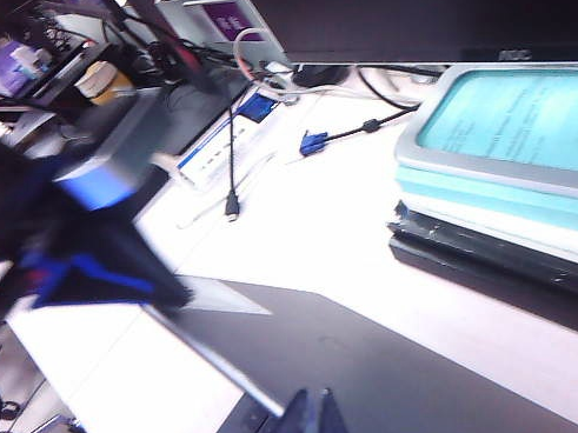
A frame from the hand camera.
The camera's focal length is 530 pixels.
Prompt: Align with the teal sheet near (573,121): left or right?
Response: right

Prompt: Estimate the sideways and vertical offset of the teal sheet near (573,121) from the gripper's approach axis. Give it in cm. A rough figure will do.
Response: right: 17 / down: 10

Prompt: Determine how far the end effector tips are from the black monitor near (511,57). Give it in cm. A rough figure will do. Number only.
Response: 33

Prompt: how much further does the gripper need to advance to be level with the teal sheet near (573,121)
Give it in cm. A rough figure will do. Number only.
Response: 34

